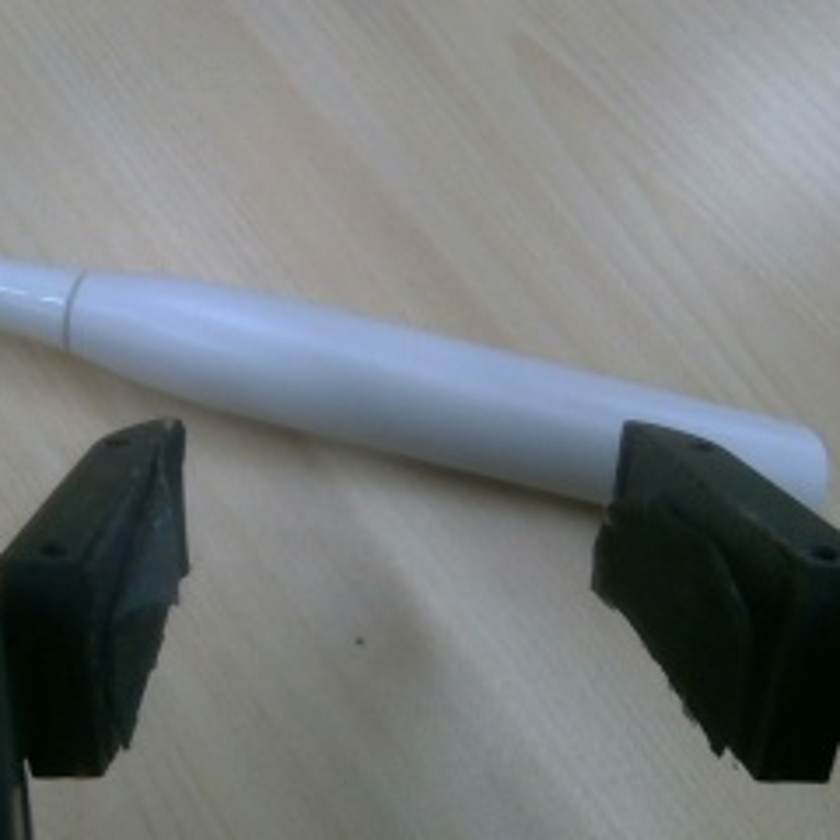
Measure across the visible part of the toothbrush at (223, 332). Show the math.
Physical span: about 2.2 cm
Endpoints: (206, 402), (233, 293)
Span in the image = sqrt((233 - 206)^2 + (402 - 293)^2) = 112 px
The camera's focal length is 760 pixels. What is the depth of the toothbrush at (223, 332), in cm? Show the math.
Distance from the camera = focal length * physical span / span in the image = 760 * 2.2 / 112 = 14.9 cm
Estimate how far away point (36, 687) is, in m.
0.07
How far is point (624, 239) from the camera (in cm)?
19.4
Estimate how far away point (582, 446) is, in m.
0.15
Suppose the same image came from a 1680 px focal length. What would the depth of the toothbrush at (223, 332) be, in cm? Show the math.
Distance from the camera = focal length * physical span / span in the image = 1680 * 2.2 / 112 = 33.0 cm
